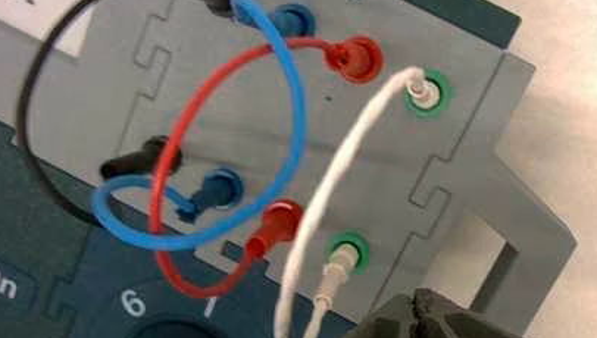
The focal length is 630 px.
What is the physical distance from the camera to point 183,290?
0.213 meters

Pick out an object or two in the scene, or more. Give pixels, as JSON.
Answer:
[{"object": "white wire", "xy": [306, 228]}]

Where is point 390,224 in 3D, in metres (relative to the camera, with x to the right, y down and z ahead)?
(0.029, 0.017, 0.192)

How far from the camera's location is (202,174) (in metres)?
0.206

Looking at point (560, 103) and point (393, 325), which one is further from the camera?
point (560, 103)

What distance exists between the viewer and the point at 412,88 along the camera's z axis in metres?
0.179

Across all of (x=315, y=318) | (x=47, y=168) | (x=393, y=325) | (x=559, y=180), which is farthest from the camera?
(x=559, y=180)

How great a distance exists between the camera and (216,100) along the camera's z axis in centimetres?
20.0

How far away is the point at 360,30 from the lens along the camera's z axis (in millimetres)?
185

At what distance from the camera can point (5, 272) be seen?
0.234 metres

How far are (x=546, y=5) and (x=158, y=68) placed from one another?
153 millimetres

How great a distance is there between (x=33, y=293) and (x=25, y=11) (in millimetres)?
96

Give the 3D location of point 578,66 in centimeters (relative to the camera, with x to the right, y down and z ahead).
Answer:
(11.5, -4.2, 24.5)

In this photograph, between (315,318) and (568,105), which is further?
(568,105)

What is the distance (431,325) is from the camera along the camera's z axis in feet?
0.375

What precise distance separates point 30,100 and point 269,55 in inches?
3.31

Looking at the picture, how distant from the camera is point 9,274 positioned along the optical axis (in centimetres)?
23.3

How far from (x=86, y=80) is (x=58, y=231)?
53mm
